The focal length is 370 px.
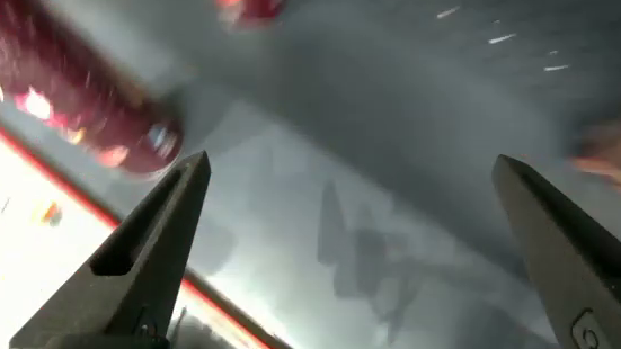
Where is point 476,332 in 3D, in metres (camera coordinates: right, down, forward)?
(0.127, 0.121, 0.274)

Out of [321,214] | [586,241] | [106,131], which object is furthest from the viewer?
[321,214]

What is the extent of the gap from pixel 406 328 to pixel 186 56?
320 millimetres

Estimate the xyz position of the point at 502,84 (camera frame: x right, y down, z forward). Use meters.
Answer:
(0.181, -0.085, 0.339)

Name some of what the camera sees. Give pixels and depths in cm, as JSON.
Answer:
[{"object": "blurred can", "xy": [70, 87], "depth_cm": 21.0}]

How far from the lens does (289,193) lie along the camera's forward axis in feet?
1.043

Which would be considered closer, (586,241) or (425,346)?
(586,241)

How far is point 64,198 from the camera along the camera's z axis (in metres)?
0.323

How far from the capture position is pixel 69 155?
13.16 inches

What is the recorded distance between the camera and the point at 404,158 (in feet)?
1.069

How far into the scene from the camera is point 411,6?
0.376 m

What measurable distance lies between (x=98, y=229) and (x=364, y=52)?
29.0 centimetres

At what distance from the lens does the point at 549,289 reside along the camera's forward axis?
0.091m

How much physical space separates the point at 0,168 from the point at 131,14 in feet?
0.633

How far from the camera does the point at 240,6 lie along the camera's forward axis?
1.128 feet

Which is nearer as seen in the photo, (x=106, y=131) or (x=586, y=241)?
(x=586, y=241)

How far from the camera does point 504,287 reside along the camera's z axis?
11.24 inches

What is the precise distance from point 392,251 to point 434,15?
9.61 inches
